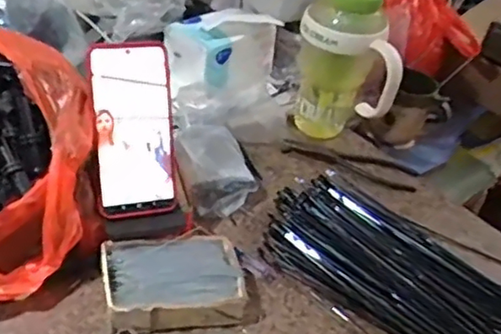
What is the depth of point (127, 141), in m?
0.574
